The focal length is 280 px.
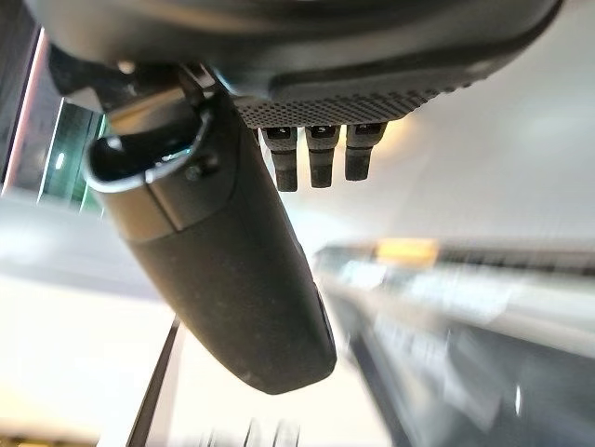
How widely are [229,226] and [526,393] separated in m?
0.31

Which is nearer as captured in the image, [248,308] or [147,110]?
[147,110]

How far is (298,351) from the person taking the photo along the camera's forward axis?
0.09m

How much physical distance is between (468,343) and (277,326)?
27.4 centimetres

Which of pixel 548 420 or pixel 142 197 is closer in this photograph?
pixel 142 197

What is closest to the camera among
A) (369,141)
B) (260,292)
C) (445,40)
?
(445,40)

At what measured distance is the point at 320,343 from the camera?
9.8 cm

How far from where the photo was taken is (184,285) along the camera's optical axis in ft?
0.22

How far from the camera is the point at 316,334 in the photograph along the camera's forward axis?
0.314ft

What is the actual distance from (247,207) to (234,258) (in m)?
0.01

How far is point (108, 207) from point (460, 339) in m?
0.33

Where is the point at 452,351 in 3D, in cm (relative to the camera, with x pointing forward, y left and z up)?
(29.7, -16.4, -12.5)

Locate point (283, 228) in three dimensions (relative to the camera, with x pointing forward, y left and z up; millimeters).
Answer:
(74, 4, 1)

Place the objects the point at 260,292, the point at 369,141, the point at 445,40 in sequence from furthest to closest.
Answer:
1. the point at 369,141
2. the point at 260,292
3. the point at 445,40

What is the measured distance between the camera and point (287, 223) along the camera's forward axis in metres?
0.08

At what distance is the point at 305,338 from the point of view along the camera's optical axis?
91 millimetres

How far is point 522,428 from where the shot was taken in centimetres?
25.4

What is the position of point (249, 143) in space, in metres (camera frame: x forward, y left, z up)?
(0.061, 0.010, 0.019)

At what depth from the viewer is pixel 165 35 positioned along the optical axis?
41 millimetres

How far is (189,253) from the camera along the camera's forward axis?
0.06 meters

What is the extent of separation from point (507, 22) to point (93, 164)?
0.254ft
